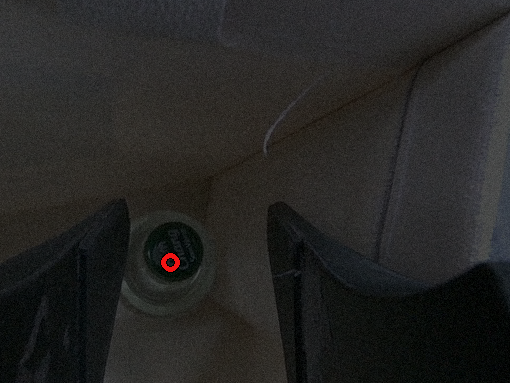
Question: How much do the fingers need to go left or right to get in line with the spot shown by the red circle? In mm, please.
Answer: 16 mm to the left.

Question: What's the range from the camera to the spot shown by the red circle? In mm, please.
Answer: Around 182 mm.

